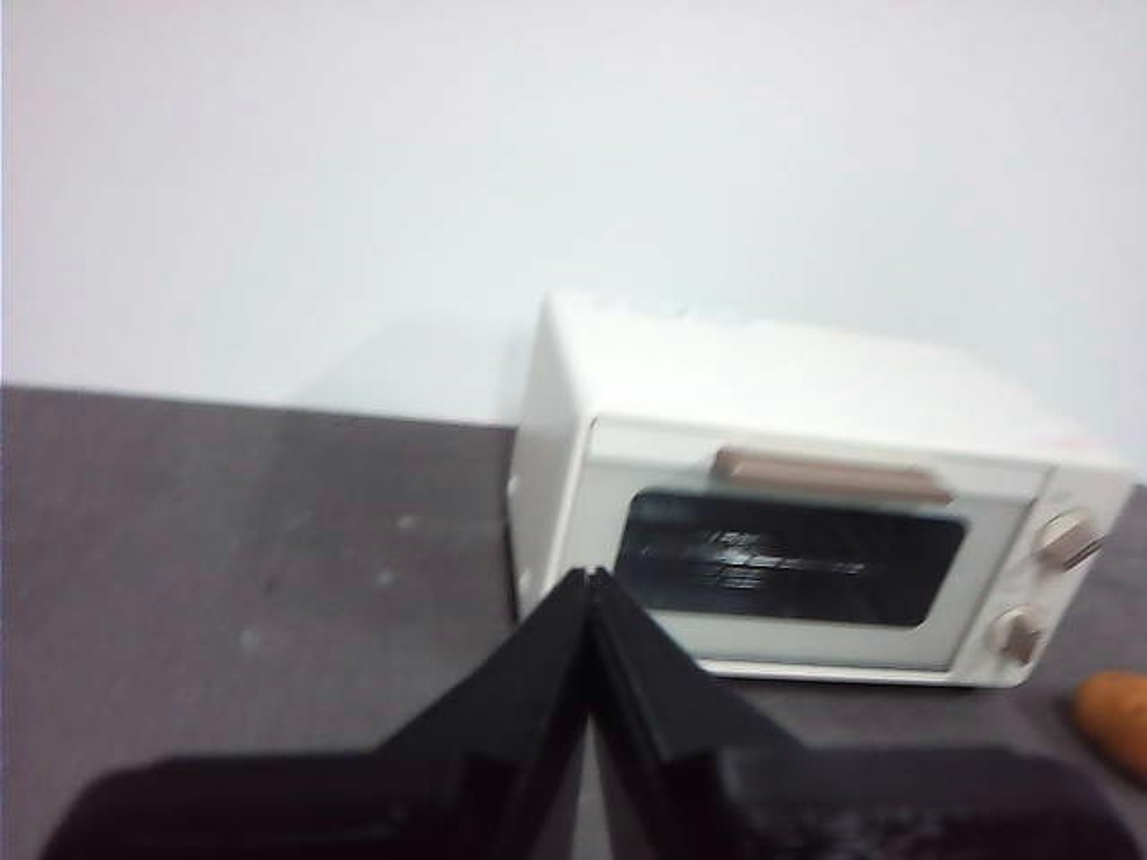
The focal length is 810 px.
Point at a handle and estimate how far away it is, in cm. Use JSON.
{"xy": [742, 466], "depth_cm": 44.0}
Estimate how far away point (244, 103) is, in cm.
67.1
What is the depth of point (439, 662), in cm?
53.0
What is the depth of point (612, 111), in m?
0.73
